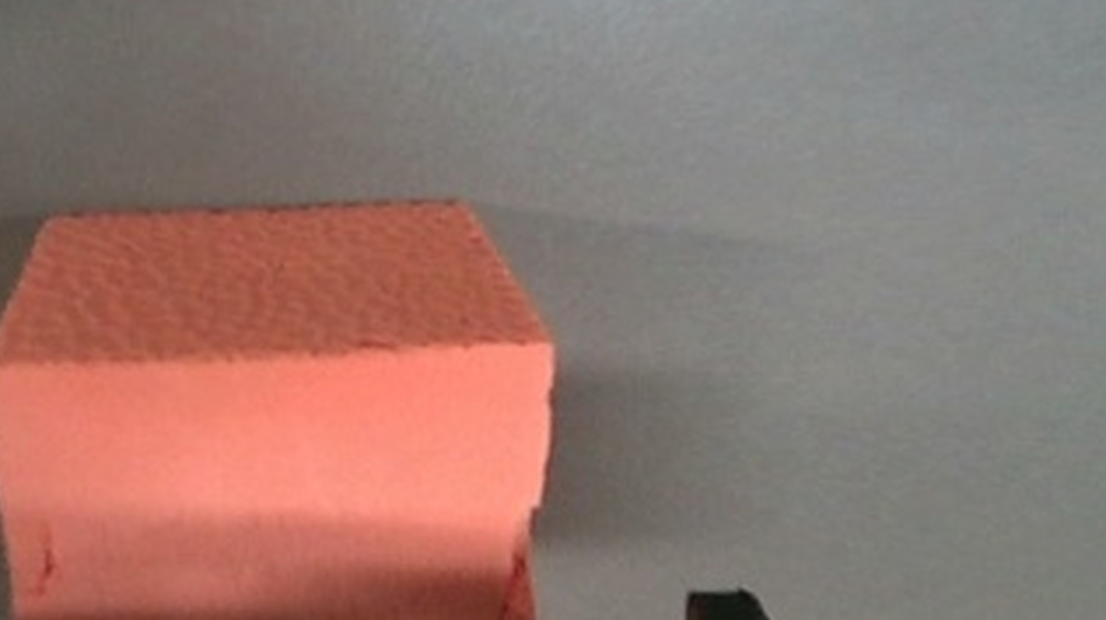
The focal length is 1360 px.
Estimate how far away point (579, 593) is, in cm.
21.0
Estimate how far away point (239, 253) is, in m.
0.172
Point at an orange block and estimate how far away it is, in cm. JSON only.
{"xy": [267, 422], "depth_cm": 13.8}
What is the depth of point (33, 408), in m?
0.136
